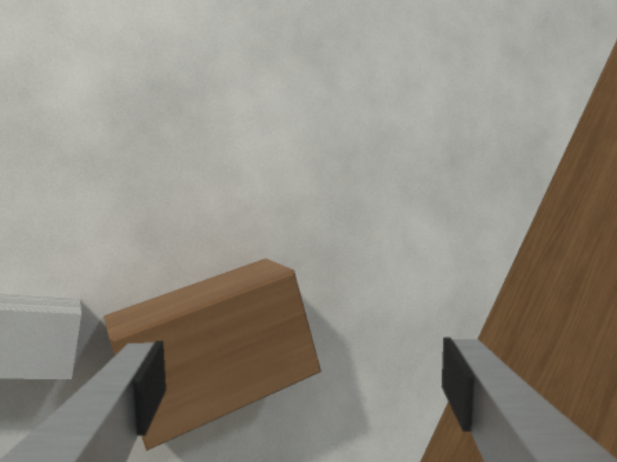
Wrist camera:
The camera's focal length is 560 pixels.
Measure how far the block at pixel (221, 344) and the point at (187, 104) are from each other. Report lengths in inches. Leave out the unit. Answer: 4.3
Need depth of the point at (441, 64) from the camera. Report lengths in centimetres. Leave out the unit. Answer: 30.6
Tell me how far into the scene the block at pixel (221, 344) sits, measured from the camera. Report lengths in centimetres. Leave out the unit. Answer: 22.9
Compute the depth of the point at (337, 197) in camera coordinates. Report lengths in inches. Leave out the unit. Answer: 11.4
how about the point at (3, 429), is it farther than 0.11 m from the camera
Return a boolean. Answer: true
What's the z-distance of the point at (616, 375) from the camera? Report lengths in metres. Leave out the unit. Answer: 1.401
